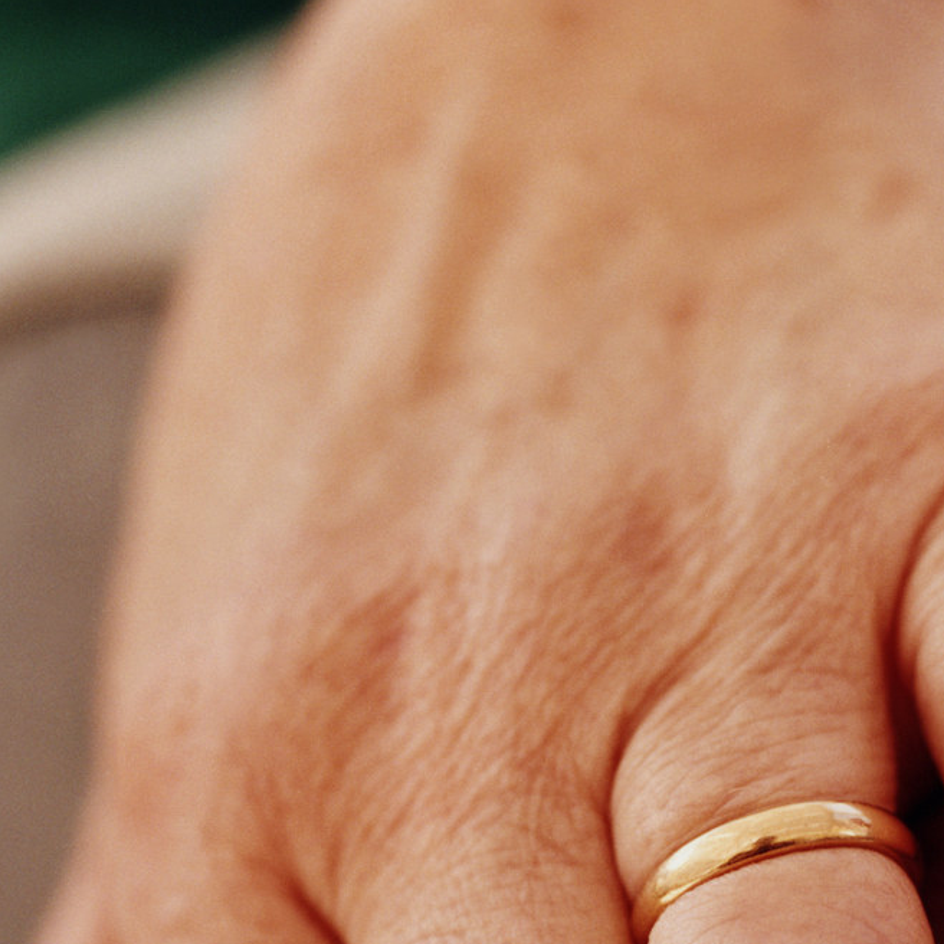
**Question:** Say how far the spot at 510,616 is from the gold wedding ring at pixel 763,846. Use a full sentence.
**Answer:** The real-world distance between the spot at 510,616 and the gold wedding ring at pixel 763,846 is approximately 3.4 cm.

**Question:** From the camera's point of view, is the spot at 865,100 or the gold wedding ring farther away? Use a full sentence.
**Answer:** Of the gold wedding ring and the spot at 865,100, the camera is farther from the spot at 865,100.

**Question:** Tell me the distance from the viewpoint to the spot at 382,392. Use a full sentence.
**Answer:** The spot at 382,392 has a depth from the camera of 29.4 cm.

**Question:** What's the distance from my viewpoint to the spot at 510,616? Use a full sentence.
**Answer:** From the viewpoint of this photo, the spot at 510,616 is 27.3 cm away.

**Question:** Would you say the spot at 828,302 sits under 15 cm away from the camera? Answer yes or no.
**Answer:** no

